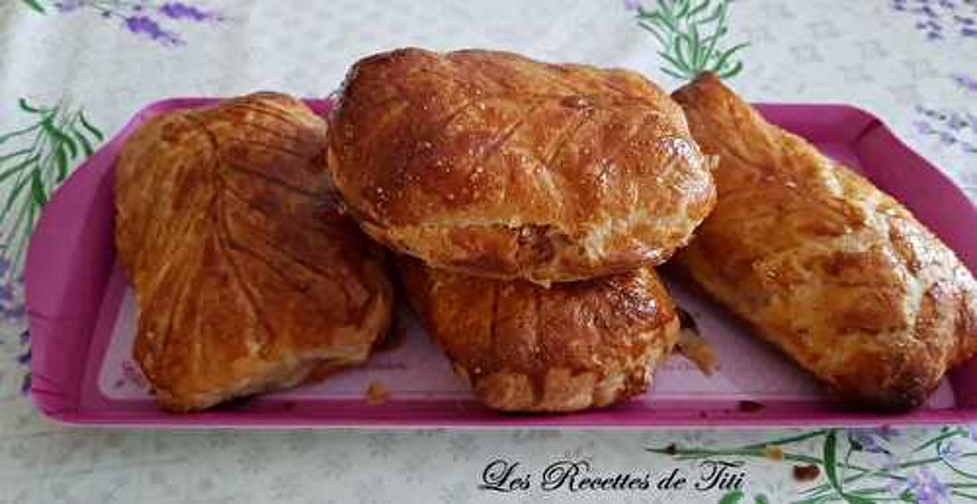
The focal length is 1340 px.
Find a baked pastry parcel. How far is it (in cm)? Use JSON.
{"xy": [516, 163], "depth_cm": 46.3}
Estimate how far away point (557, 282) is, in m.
0.490
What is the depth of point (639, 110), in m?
0.489
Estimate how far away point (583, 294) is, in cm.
49.4
